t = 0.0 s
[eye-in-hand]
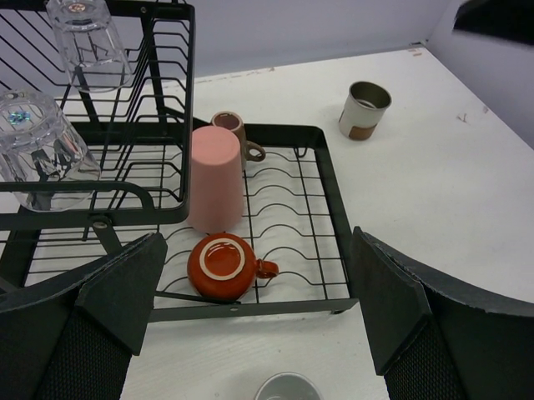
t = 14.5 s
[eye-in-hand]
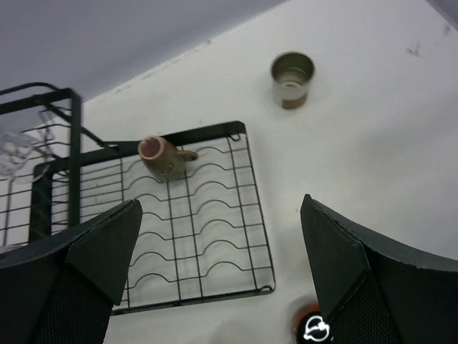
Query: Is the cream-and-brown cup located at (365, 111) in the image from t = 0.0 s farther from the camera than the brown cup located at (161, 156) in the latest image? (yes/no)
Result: yes
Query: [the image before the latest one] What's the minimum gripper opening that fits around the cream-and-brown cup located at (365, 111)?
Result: about 7.2 centimetres
